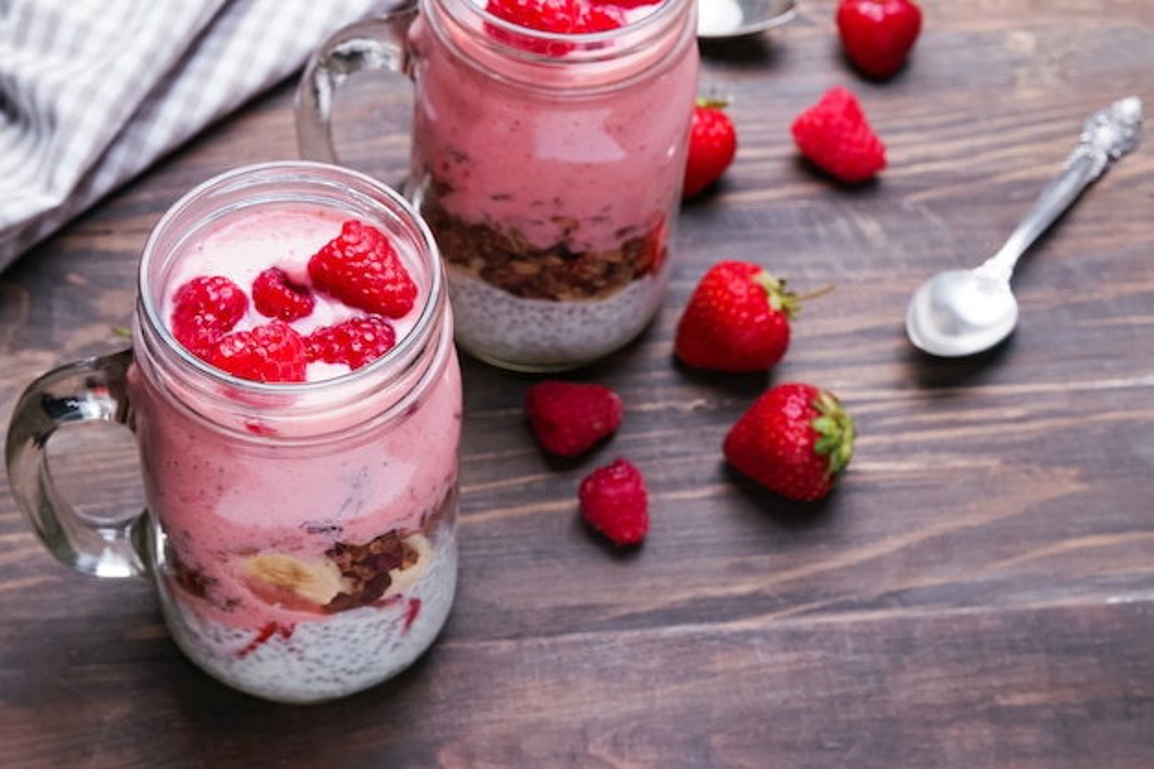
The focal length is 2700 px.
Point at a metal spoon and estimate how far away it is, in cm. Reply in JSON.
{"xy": [989, 284], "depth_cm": 80.8}
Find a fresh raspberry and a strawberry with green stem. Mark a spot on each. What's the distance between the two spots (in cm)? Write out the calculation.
Fresh raspberry: pixel (364, 272), depth ≈ 64.1 cm
Strawberry with green stem: pixel (738, 319), depth ≈ 77.6 cm
Difference in the image plane ≈ 9.7 cm
Depth difference = 77.6 - 64.1 = 13.5 cm
Total distance = √(difference in the image plane² + depth difference²) = √(9.7² + 13.5²) = 16.6 cm
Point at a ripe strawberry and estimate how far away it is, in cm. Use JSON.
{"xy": [793, 441], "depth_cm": 75.3}
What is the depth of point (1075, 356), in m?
0.807
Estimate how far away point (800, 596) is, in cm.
75.1
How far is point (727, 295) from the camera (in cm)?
77.8
